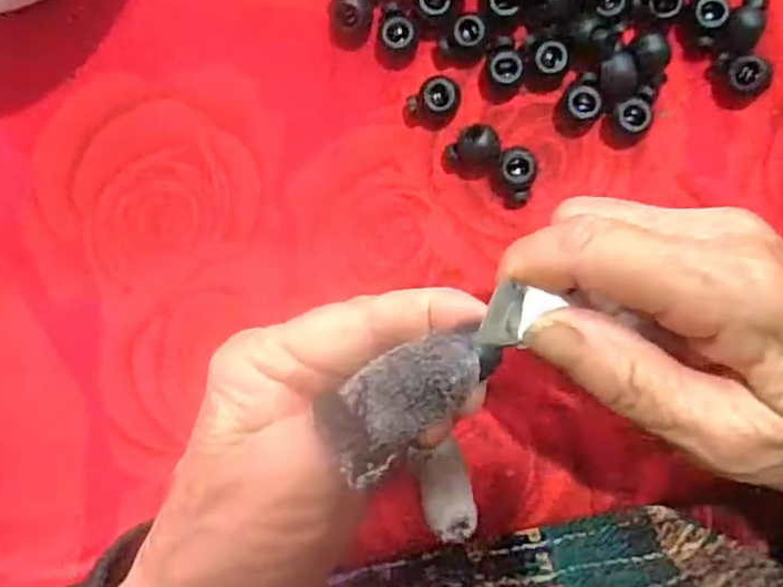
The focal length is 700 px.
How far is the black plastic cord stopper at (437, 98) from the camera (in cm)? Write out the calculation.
Edge pixels: (455, 81), (415, 123)
Physical span ≈ 2.2 cm
Span in the image = √((455 − 415)² + (123 − 81)²) = 58 px
Depth = focal length × physical span / span in the image = 700 × 2.2 / 58 = 26.6 cm
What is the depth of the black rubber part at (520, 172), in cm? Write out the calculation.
Edge pixels: (518, 146), (518, 205)
Physical span ≈ 2.2 cm
Span in the image = 205 − 146 = 59 px
Depth = focal length × physical span / span in the image = 700 × 2.2 / 59 = 26.1 cm
